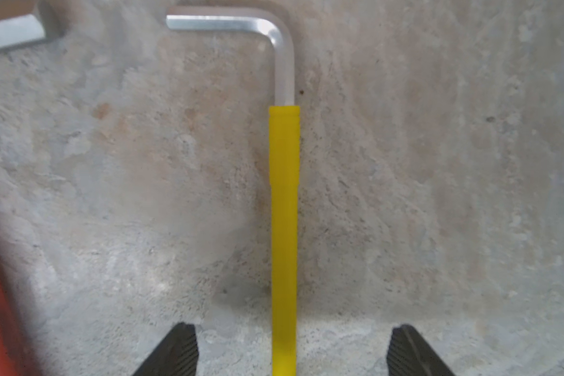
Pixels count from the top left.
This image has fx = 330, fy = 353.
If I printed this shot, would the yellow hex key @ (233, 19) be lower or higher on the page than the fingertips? higher
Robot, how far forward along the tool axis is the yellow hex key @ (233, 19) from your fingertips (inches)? 1.5 inches
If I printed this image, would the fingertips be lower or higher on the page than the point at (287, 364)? higher
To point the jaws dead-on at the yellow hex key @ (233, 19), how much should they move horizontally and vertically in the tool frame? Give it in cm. 1.9 centimetres to the left, 7.7 centimetres up
